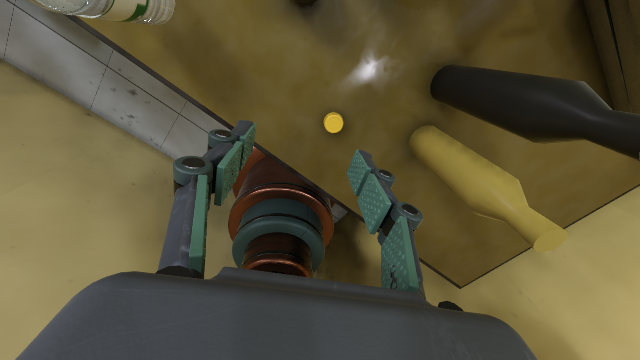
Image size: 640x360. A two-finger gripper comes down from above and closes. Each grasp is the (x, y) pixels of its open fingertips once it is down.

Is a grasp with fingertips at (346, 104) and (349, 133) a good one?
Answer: No

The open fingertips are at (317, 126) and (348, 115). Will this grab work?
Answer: Yes

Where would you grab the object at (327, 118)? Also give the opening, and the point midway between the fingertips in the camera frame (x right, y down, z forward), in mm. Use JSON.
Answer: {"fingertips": [[318, 127], [348, 115]], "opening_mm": 52, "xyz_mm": [21, -95, 373]}

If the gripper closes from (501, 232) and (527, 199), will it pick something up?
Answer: Yes

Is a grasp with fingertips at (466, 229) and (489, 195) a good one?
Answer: No

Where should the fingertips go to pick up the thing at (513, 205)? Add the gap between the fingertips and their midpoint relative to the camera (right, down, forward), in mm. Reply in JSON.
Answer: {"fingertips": [[495, 231], [542, 197]], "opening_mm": 49, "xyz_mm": [191, 34, 220]}

